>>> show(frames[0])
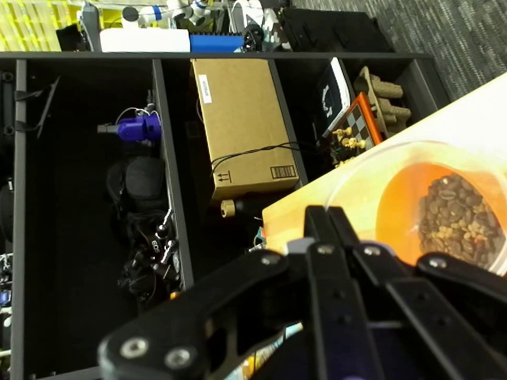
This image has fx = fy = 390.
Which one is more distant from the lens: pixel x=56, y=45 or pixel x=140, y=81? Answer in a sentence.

Looking at pixel x=56, y=45 and pixel x=140, y=81, the one further back is pixel x=56, y=45.

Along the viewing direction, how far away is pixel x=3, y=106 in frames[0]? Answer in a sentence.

The image puts pixel x=3, y=106 in frames[0] at a depth of 3.8 ft.

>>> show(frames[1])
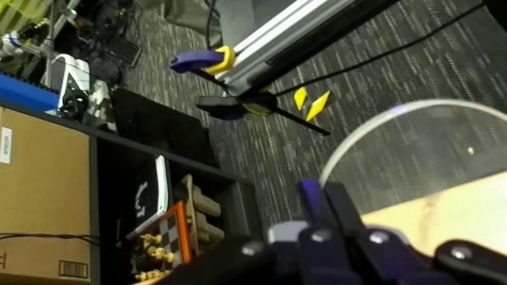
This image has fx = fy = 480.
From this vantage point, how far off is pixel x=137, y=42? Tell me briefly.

Measured from the camera, pixel x=137, y=42 is 9.9 ft away.

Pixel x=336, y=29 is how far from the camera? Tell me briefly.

The depth of pixel x=336, y=29 is 1.7 ft.

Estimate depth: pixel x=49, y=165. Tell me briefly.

The depth of pixel x=49, y=165 is 4.5 ft.

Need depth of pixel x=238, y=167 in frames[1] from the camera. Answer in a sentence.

In camera coordinates, pixel x=238, y=167 in frames[1] has a depth of 6.6 ft.

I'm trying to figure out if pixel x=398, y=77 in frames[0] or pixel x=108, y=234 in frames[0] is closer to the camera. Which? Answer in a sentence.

Of pixel x=398, y=77 in frames[0] and pixel x=108, y=234 in frames[0], the one in front from the camera's view is pixel x=108, y=234 in frames[0].

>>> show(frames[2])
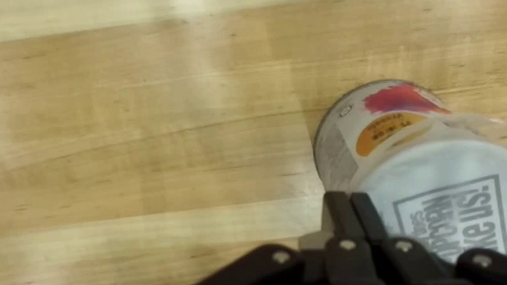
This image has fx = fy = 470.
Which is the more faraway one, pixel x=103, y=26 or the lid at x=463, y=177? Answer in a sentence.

Between pixel x=103, y=26 and the lid at x=463, y=177, the greater distance from the camera belongs to pixel x=103, y=26.

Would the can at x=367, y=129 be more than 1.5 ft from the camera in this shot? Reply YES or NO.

NO

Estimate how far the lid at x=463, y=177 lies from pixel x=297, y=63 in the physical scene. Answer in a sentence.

Taking depth into account, pixel x=297, y=63 and the lid at x=463, y=177 are 0.4 ft apart.

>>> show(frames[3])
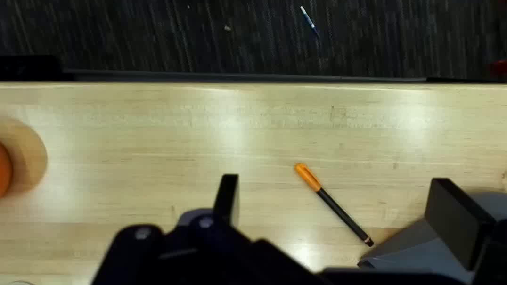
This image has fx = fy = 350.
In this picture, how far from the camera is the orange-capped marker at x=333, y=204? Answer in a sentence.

Relative to the camera, the orange-capped marker at x=333, y=204 sits at a depth of 1.4 ft.

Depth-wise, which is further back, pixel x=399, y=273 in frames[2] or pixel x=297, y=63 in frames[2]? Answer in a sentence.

For pixel x=399, y=273 in frames[2] versus pixel x=297, y=63 in frames[2], the deeper object is pixel x=297, y=63 in frames[2].

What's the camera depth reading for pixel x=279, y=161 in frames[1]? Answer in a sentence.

Pixel x=279, y=161 in frames[1] has a depth from the camera of 6.1 ft.

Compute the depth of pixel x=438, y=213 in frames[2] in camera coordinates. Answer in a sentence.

Relative to the camera, pixel x=438, y=213 in frames[2] sits at a depth of 0.5 ft.

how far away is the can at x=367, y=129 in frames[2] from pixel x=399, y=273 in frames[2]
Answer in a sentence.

Taking depth into account, pixel x=399, y=273 in frames[2] and the can at x=367, y=129 in frames[2] are 0.3 ft apart.

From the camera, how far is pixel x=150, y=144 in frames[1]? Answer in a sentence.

Relative to the camera, pixel x=150, y=144 in frames[1] sits at a depth of 6.5 ft.

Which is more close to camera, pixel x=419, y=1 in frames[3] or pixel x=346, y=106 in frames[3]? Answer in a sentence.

Of pixel x=419, y=1 in frames[3] and pixel x=346, y=106 in frames[3], the lower depth value goes to pixel x=346, y=106 in frames[3].

